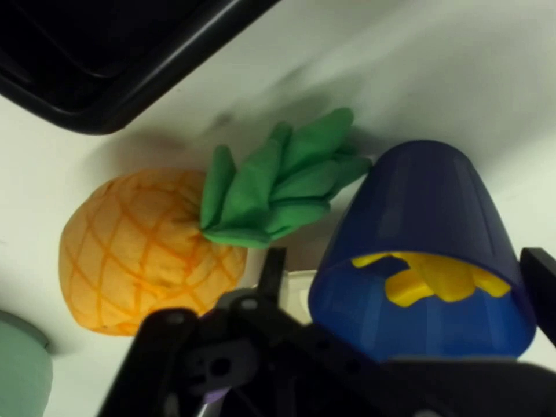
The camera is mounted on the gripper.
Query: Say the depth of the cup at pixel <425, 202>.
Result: It's 14.0 cm away.
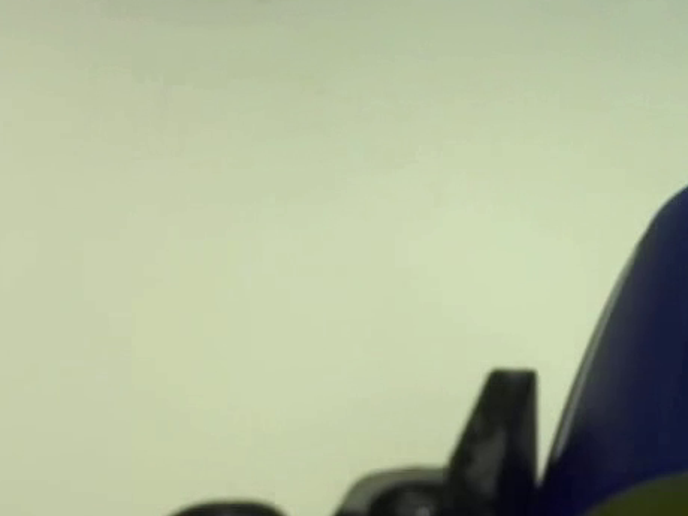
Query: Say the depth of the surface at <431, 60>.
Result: It's 41.5 cm away.
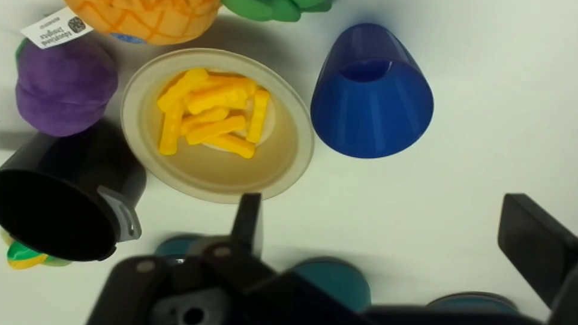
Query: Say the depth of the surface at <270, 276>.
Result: It's 9.9 cm away.
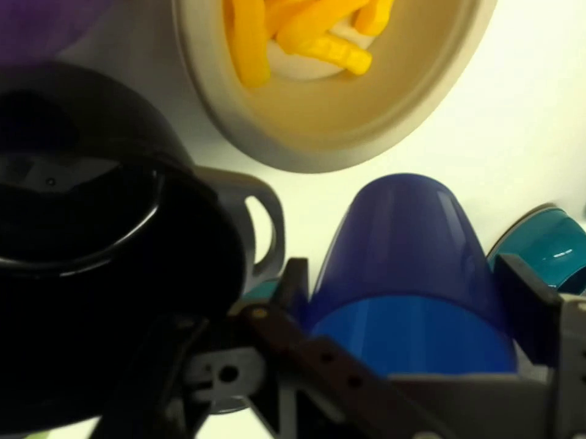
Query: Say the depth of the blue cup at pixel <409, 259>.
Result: It's 14.2 cm away.
